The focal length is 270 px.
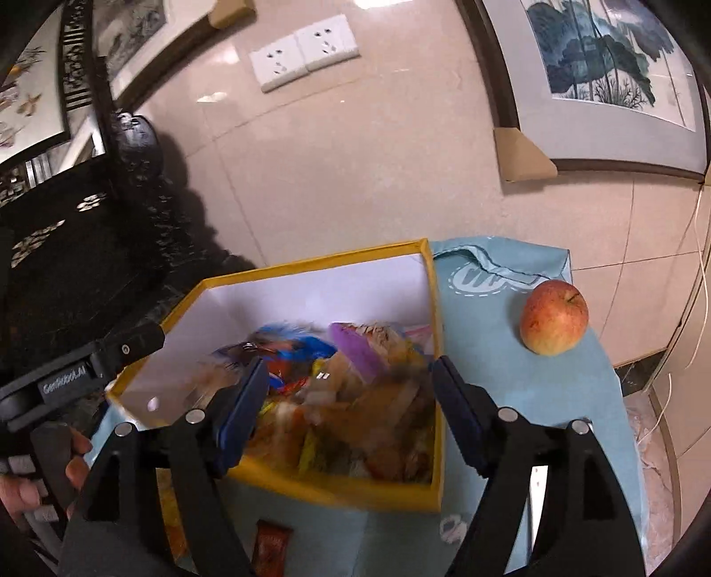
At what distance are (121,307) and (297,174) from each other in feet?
1.401

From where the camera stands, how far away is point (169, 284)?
0.506 meters

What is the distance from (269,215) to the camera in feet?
1.615

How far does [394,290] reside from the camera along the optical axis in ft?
1.009

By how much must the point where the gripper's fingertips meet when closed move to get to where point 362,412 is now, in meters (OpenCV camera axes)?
(0.005, 0.042, 0.034)

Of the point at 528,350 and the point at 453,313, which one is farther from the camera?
the point at 453,313

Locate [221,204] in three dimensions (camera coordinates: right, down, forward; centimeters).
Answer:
(-26.8, -17.6, 49.4)

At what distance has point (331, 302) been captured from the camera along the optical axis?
338 millimetres

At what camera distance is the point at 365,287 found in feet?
1.028

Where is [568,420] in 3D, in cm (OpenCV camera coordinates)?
(19.6, 11.9, 16.9)

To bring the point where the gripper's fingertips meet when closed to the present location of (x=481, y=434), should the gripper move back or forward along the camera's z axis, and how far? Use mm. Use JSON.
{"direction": "back", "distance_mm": 63}

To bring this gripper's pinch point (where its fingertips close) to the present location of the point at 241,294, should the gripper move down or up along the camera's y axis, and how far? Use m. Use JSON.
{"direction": "up", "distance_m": 0.031}

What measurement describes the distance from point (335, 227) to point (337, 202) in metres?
0.048

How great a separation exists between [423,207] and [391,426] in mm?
370

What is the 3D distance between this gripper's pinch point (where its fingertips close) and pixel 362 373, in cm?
6.4

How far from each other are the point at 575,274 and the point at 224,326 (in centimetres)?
67.5

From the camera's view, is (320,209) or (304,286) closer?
(304,286)

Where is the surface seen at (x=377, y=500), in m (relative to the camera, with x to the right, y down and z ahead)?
(0.013, 0.115, 0.117)

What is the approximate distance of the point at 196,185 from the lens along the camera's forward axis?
47.5 cm

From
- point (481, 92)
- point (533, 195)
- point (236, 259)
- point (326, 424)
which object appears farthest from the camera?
point (236, 259)

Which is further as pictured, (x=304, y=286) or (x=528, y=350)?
(x=304, y=286)

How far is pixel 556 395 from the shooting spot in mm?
198

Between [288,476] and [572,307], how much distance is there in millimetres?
268

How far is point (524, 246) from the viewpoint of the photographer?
0.382 m

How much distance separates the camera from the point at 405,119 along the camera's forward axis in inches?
13.88

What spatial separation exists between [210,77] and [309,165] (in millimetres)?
275

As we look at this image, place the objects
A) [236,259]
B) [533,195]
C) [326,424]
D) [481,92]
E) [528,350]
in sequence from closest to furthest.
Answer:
[326,424], [528,350], [481,92], [533,195], [236,259]
